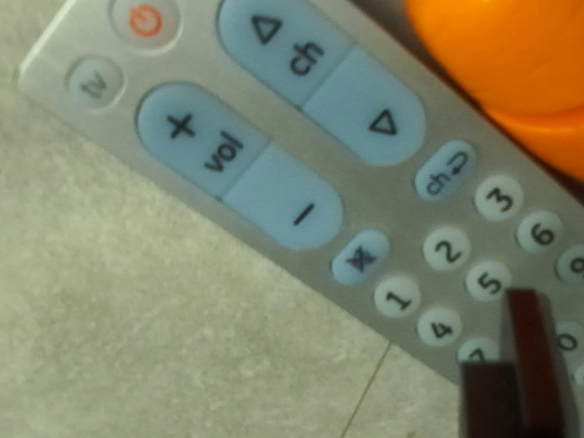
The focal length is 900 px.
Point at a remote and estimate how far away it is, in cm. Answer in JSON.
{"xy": [262, 160], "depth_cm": 16.2}
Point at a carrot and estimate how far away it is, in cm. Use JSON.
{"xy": [551, 33], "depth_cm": 14.5}
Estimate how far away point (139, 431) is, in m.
0.22
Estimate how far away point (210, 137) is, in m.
0.16
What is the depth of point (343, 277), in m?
0.18
